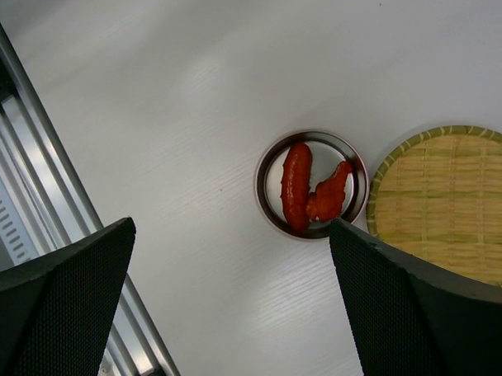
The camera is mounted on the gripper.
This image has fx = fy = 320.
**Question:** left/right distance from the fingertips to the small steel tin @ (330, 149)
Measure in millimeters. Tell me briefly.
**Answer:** Around 106 mm to the right.

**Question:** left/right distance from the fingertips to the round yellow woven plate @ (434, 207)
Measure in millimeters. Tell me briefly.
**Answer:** Around 213 mm to the right.

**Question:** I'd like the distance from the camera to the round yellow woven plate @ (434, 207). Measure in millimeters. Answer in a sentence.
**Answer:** That's 340 mm.

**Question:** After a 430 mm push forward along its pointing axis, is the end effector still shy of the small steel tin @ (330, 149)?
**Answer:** No.

